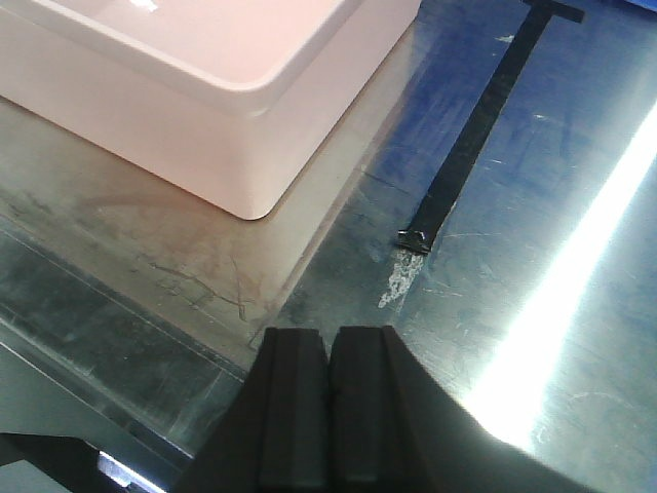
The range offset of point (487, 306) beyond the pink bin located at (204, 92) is 5.9 cm.
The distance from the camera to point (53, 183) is 26.4 cm.
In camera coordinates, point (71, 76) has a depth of 22.9 cm.
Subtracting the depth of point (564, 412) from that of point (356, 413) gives -13.6 cm.
